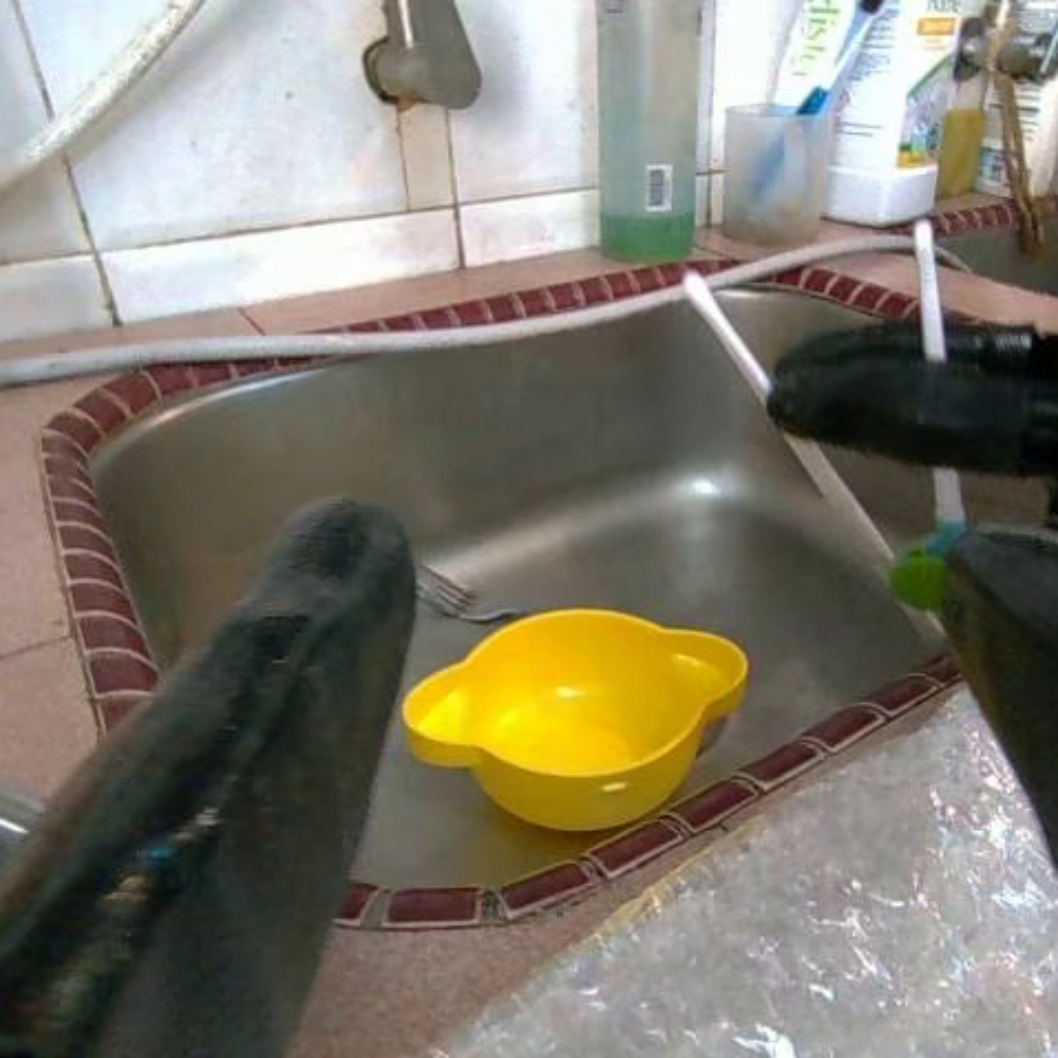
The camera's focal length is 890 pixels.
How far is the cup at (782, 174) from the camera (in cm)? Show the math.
Actual size ≈ 6.5 cm
Edge pixels: (728, 173), (828, 175)
Size in pixels = √((828 − 728)² + (175 − 173)²) = 100 px
Depth = focal length × actual size / size in pixels = 890 × 6.5 / 100 = 57.9 cm
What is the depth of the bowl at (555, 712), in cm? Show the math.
Actual size ≈ 11.3 cm
Edge pixels: (425, 681), (696, 747)
Size in pixels = √((696 − 425)² + (747 − 681)²) = 279 px
Depth = focal length × actual size / size in pixels = 890 × 11.3 / 279 = 36.0 cm
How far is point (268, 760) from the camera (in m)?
0.063
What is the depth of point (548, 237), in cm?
56.3
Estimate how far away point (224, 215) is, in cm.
44.4
